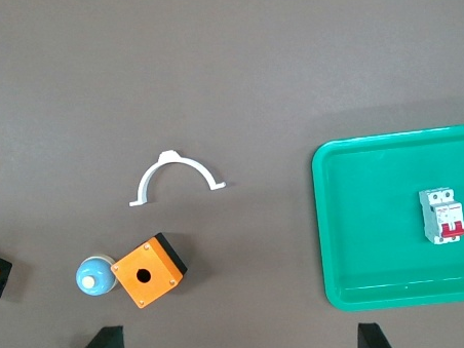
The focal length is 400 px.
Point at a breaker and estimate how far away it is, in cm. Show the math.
Pixel: (441, 211)
Edge pixels: (438, 188), (447, 243)
Apparent size = √((447 − 438)² + (243 − 188)²) = 56 px
Actual size ≈ 7.8 cm
Depth = focal length × actual size ÷ apparent size = 400 × 7.8 ÷ 56 = 55.7 cm
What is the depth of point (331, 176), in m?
0.61
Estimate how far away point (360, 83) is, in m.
0.59
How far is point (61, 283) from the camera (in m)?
0.66
